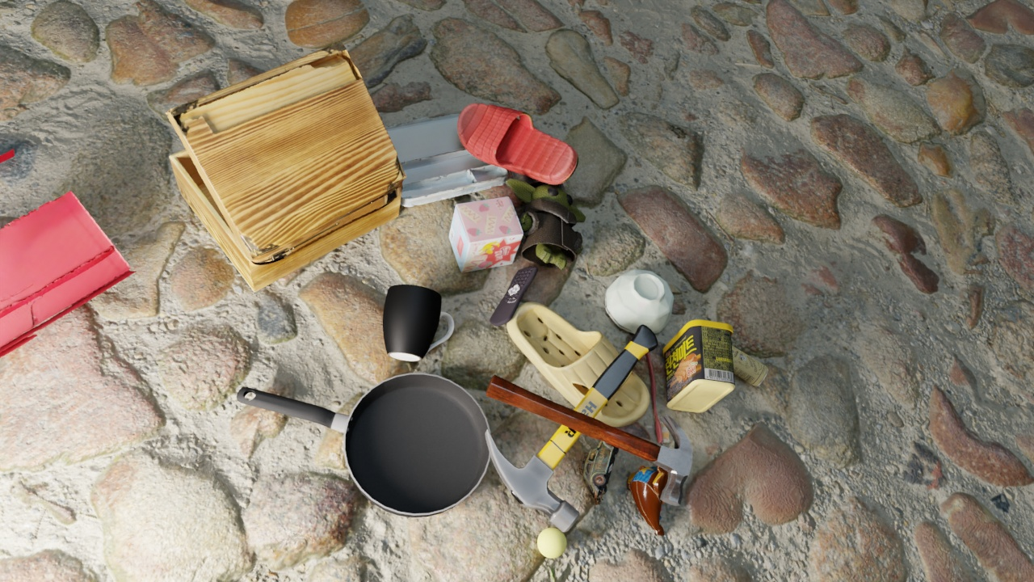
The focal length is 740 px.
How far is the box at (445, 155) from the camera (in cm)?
131.8
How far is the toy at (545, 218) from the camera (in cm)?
124.5
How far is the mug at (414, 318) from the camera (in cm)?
112.1
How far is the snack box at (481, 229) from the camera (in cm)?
121.2
